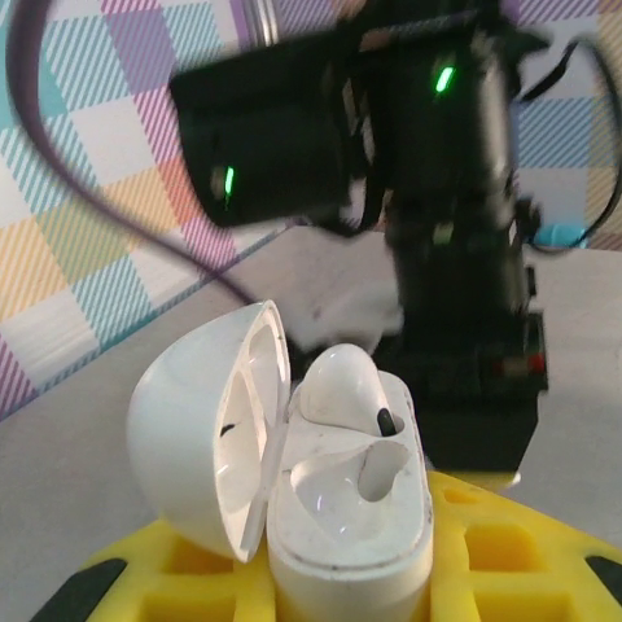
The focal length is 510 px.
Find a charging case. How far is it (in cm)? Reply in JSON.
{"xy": [232, 465], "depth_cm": 6.3}
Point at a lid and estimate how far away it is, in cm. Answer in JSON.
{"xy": [209, 404], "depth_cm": 5.7}
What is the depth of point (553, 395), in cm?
41.8
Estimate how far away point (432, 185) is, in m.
0.190
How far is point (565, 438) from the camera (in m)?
0.377
